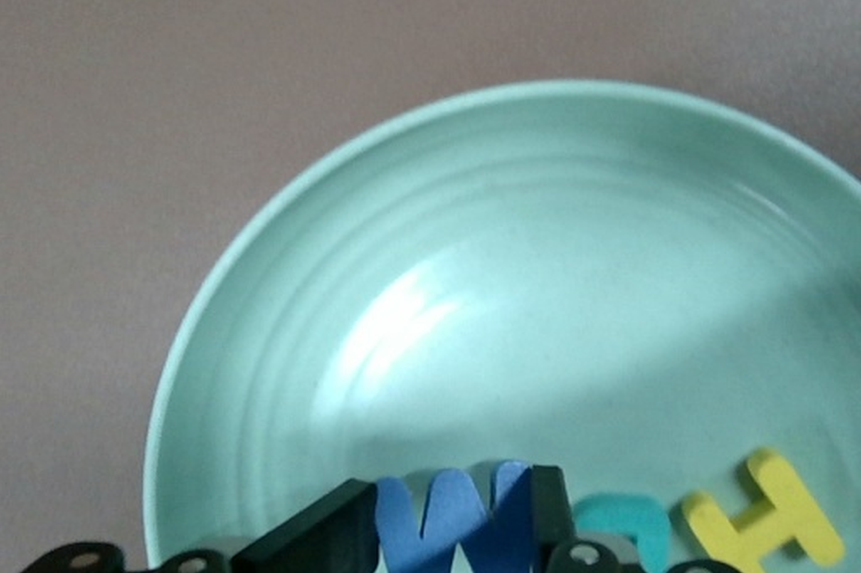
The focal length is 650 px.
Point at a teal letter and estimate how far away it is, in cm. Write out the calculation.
Position in the image: (628, 525)
Opposite edges: (587, 496), (670, 547)
Span in the image = sqrt((670 - 587)**2 + (547 - 496)**2) = 97 px
Real span ~ 2.4 cm
Distance = focal length * real span / span in the image = 650 * 2.4 / 97 = 16.1 cm
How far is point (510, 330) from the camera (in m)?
0.171
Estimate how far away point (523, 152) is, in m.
0.159
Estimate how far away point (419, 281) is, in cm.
17.1
